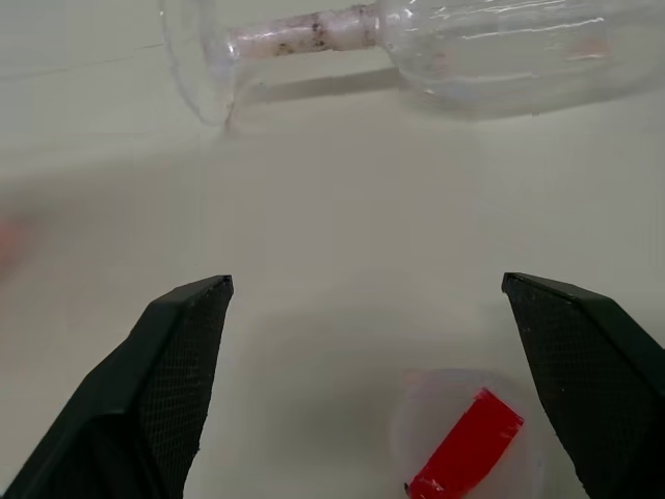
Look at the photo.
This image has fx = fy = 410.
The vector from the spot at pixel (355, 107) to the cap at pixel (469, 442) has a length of 15cm.
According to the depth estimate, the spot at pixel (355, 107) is 19cm from the camera.
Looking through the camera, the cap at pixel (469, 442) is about 9cm away.
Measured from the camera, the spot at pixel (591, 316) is 7cm away.
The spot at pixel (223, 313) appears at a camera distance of 10cm.
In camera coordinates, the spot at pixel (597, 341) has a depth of 7cm.
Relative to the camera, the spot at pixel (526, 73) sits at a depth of 18cm.
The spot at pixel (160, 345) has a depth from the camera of 6cm.
